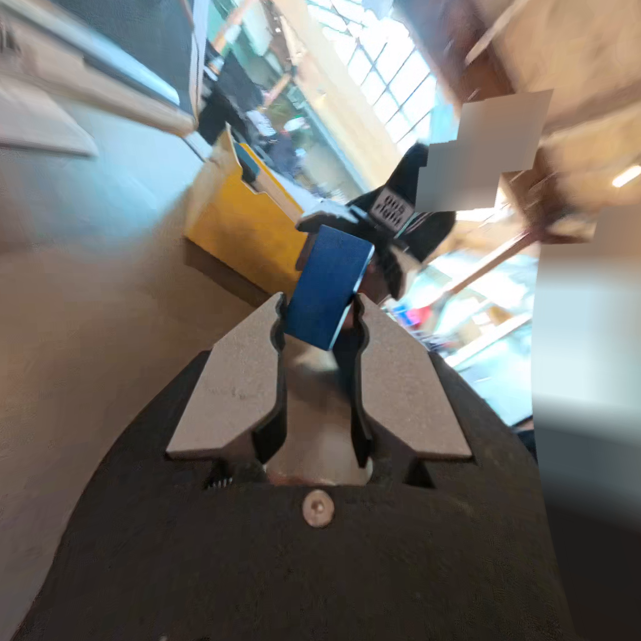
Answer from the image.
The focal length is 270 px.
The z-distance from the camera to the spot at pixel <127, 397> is 14.6 cm.
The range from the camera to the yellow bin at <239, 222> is 30.2 cm.
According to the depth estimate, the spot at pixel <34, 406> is 11.4 cm from the camera.
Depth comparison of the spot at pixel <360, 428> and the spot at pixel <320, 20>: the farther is the spot at pixel <320, 20>.
